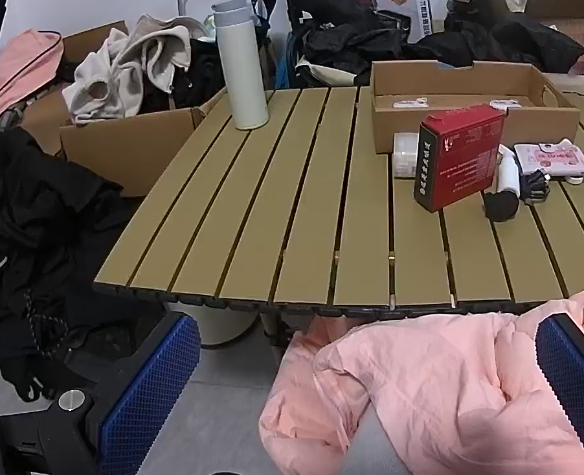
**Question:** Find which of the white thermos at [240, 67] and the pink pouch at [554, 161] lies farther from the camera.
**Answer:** white thermos

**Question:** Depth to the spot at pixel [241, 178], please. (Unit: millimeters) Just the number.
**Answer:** 540

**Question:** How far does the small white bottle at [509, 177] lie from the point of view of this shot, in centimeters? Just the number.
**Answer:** 42

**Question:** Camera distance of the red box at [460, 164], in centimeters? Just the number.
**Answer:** 39

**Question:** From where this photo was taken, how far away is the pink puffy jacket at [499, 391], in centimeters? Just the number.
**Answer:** 23

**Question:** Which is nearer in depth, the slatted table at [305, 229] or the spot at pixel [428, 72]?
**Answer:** slatted table at [305, 229]

